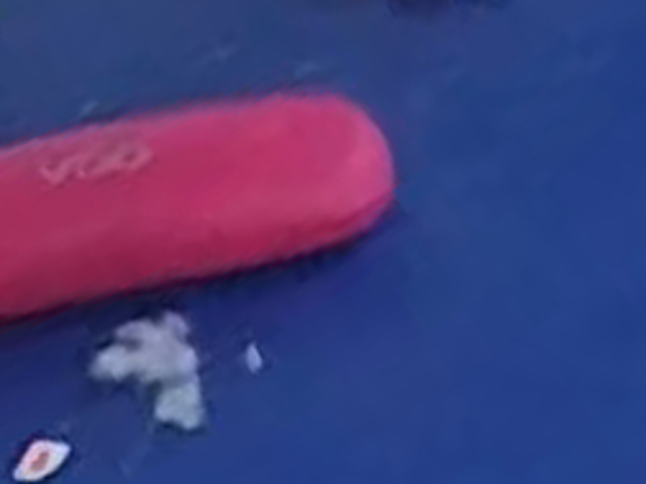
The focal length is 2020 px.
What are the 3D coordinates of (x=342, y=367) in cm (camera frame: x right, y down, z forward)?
(0.5, 3.2, 52.4)

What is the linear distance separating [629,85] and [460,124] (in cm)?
5.3

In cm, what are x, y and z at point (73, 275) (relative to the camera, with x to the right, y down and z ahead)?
(-6.5, 0.8, 54.3)

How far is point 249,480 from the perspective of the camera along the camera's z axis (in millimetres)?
505

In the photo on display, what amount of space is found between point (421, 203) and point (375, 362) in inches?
2.27

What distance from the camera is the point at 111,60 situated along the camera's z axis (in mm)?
640

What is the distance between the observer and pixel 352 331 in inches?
20.98

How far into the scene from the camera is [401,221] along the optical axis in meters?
0.555

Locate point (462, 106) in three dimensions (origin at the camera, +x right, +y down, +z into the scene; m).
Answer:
(0.041, -0.040, 0.596)

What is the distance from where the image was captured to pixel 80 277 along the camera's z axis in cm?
54.4

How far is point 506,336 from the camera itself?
51.7cm

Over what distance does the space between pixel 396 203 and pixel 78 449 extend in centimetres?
10.7

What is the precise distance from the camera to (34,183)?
1.777 feet

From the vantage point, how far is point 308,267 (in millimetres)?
545

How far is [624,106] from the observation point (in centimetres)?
58.8
